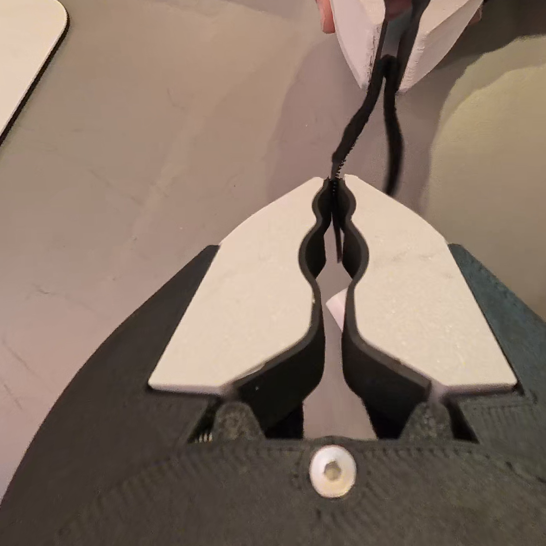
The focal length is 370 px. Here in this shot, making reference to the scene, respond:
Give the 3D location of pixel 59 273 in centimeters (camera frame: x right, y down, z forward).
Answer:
(-12.5, -0.5, 25.5)

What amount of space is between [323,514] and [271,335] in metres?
0.032

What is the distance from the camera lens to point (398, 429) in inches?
2.64

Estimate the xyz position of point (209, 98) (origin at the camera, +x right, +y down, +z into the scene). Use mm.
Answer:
(-43, -124, 254)

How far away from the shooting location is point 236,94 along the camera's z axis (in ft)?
0.818

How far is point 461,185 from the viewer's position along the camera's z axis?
0.666ft

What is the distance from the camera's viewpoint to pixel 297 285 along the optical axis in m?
0.085

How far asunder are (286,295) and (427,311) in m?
0.030

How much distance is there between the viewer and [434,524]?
0.048 meters

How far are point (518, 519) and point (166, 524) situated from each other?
0.043 m

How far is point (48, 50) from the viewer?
0.942ft

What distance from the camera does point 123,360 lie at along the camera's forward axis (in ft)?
0.254

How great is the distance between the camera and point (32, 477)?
65 millimetres

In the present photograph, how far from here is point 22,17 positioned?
11.79 inches

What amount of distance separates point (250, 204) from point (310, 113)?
7.3 centimetres

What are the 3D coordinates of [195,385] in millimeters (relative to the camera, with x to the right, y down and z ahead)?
(-12, 18, 71)
